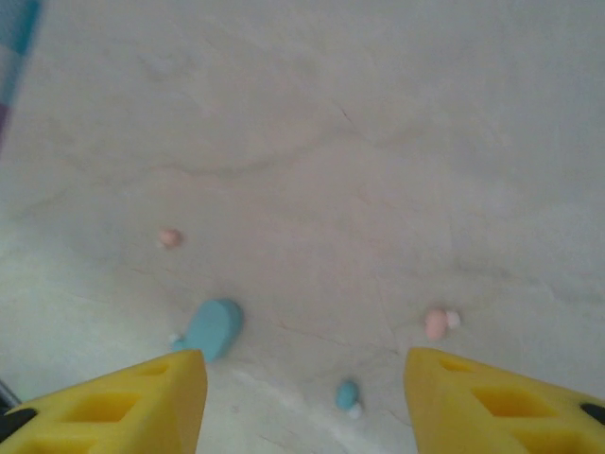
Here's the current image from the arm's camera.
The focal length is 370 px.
Q1. is the gripper right of the pale nub at pixel (176, 338)
A1. yes

Q2. Determine if the end effector, advanced 36 centimetres along its pointing direction, would still be short of the pale nub at pixel (176, 338).
A2. no

Q3. Depth to the blue earbud at pixel (348, 395), please. (in centimeters) No need to be exact. Tell me briefly.
A3. 29 centimetres from the camera.

Q4. Is the blue earbud at pixel (348, 395) located on the left relative to the gripper in this image?
A4. no

